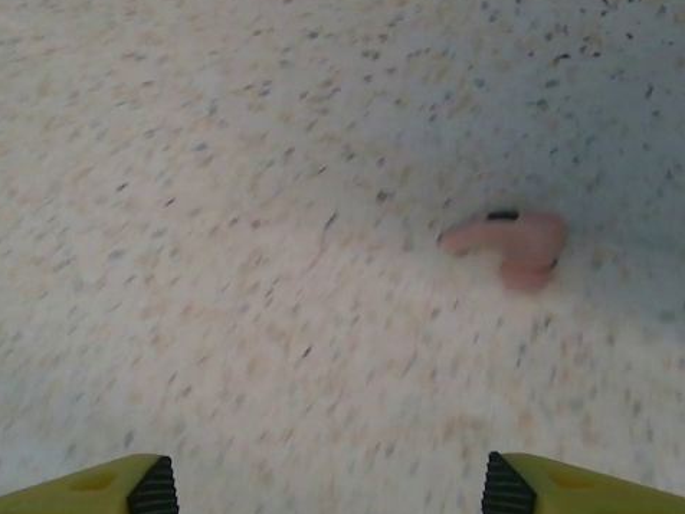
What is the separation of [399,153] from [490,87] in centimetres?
3.2

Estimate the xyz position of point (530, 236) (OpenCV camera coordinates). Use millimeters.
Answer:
(48, -5, 146)

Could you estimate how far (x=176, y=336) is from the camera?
0.625 feet

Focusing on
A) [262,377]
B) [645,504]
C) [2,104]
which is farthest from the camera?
[2,104]

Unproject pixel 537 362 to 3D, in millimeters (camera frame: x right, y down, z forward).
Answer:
(51, 28, 150)

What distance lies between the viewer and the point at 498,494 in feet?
0.284

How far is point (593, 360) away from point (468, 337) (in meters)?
0.032

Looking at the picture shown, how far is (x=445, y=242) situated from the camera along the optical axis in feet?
0.533

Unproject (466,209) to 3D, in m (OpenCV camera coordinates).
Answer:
(0.035, -0.013, 0.163)

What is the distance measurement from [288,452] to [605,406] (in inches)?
3.53

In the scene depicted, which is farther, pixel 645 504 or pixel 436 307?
pixel 436 307

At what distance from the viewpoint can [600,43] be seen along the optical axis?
15.7 centimetres

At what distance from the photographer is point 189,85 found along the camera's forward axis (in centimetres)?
20.5

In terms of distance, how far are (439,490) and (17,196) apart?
19.9 cm

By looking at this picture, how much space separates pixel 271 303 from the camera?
0.590ft

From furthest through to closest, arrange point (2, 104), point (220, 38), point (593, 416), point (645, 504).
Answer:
point (2, 104) > point (220, 38) > point (593, 416) > point (645, 504)

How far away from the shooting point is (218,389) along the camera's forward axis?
7.16 inches

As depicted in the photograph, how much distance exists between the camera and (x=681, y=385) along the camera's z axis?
0.452 ft

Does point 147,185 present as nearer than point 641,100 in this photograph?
No

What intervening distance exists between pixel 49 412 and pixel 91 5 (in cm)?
16.4

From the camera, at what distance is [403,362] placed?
16.2 centimetres

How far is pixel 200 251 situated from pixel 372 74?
81 millimetres

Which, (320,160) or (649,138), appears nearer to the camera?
(649,138)
